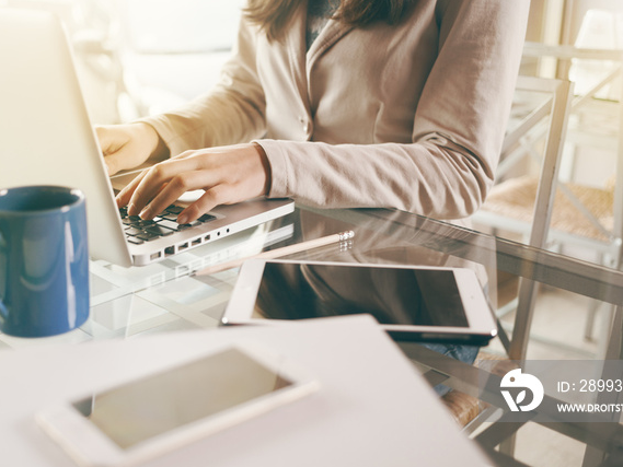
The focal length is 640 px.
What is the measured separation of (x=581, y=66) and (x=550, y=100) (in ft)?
3.72

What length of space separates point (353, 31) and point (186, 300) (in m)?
0.52

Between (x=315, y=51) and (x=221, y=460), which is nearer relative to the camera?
(x=221, y=460)

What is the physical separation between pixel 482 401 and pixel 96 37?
76.3 inches

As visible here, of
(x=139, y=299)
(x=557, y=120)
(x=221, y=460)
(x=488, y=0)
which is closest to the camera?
(x=221, y=460)

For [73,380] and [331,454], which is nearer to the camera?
[331,454]

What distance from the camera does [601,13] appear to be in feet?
7.61

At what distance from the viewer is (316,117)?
0.98 meters

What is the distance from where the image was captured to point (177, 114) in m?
0.95

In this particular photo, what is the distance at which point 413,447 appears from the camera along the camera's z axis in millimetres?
295

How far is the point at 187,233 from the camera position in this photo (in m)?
0.62

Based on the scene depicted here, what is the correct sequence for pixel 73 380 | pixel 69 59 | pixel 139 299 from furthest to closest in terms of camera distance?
pixel 139 299 > pixel 69 59 > pixel 73 380

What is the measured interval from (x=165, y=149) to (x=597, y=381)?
632mm

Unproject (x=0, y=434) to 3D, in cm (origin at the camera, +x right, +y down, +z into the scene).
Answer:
(-14, 9, 30)

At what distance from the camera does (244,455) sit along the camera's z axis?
0.28 metres

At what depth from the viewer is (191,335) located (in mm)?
388

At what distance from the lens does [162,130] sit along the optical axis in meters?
0.88

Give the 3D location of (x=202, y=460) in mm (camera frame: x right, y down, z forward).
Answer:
(-48, 99, 280)

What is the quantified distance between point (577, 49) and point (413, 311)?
4.59ft

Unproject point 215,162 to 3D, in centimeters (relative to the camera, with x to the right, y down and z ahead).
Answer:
(-10, -7, 67)

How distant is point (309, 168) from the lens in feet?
2.35

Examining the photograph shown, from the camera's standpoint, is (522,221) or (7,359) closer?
(7,359)

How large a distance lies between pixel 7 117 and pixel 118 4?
173cm
